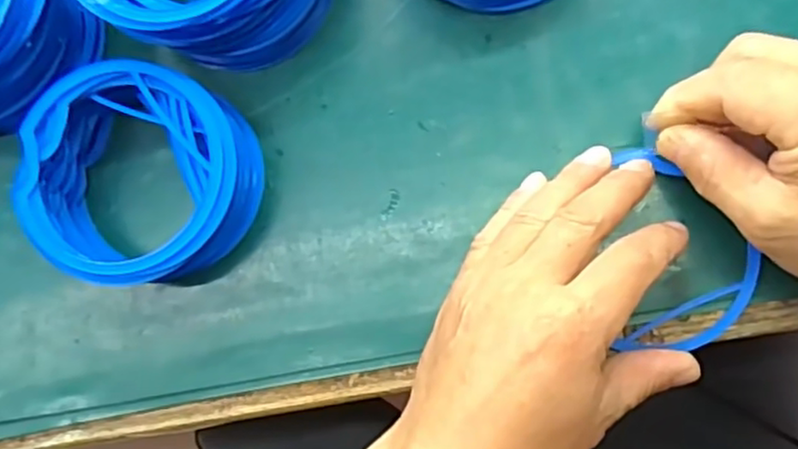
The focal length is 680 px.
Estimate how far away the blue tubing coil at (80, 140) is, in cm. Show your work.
Opposite edges: (13, 180), (264, 178)
Real span ≈ 11.6 cm
Span in pixels = √((264 − 13)² + (180 − 178)²) = 251 px
Depth = focal length × real span / span in pixels = 680 × 11.6 / 251 = 31.4 cm
